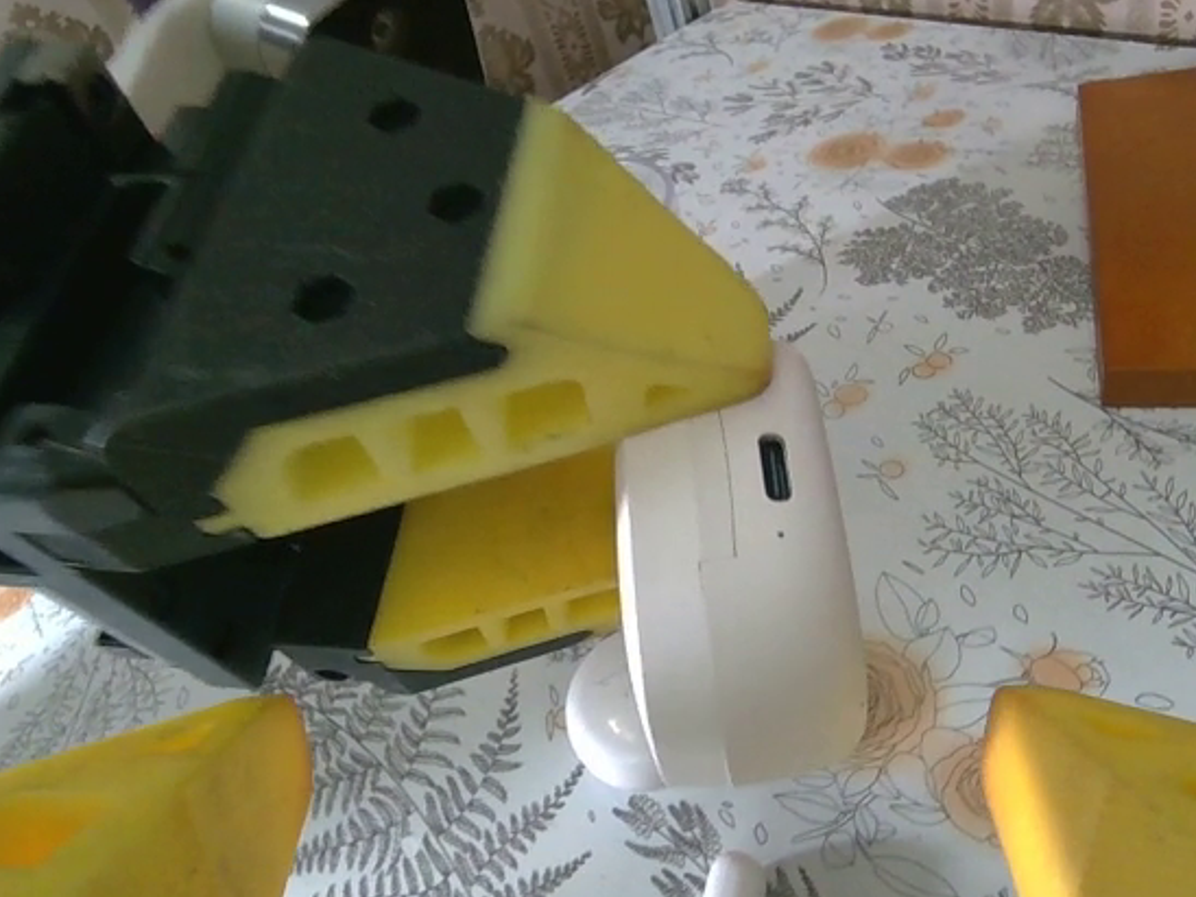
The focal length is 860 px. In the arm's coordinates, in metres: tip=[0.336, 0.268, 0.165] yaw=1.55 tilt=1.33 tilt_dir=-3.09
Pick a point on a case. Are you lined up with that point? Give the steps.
Case: pixel (738, 585)
Going straight down, the gripper lands at: (645, 734)
Gap right in the image ~ 0.014 m
Gap up in the image ~ 0.011 m
Image right, in the arm's axes = (cos(yaw), sin(yaw)) = (cos(1.55), sin(1.55)) = (0.021, 1.000)
Image up, in the arm's axes = (-sin(yaw), cos(yaw)) = (-1.000, 0.021)
Move = gap right * image right + gap up * image up = 0.014 * (0.021, 1.000) + 0.011 * (-1.000, 0.021) = (-0.011, 0.014) m
Goal = tip + move = (0.336, 0.268) + (-0.011, 0.014) = (0.325, 0.282) m
Length of the move = sqrt((-0.011)**2 + 0.014**2) = 0.018 m
Lined up (within 0.02 m)? 0.018 < 0.02, so yes
